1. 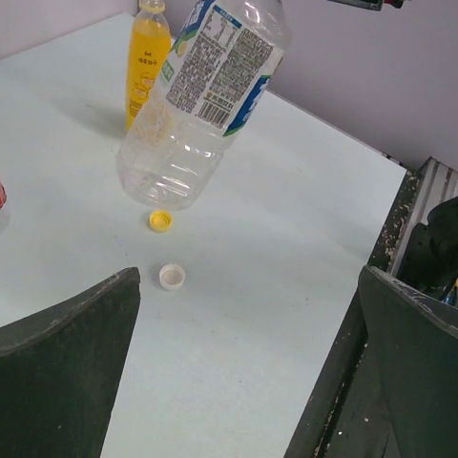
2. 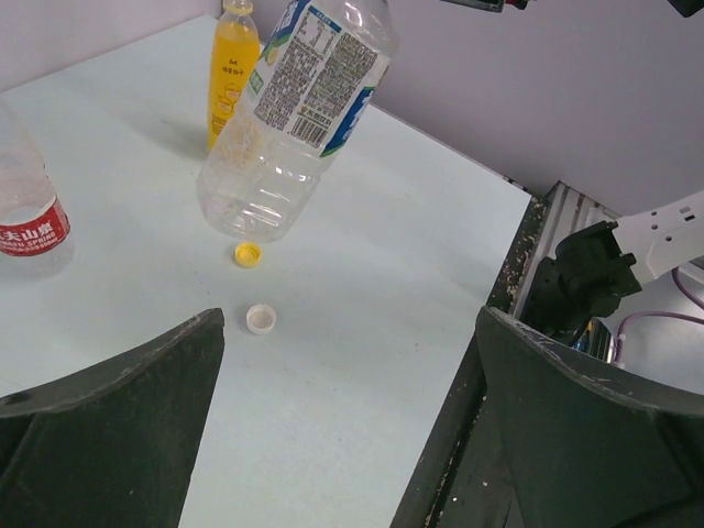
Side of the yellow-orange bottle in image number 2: left.
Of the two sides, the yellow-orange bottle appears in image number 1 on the left.
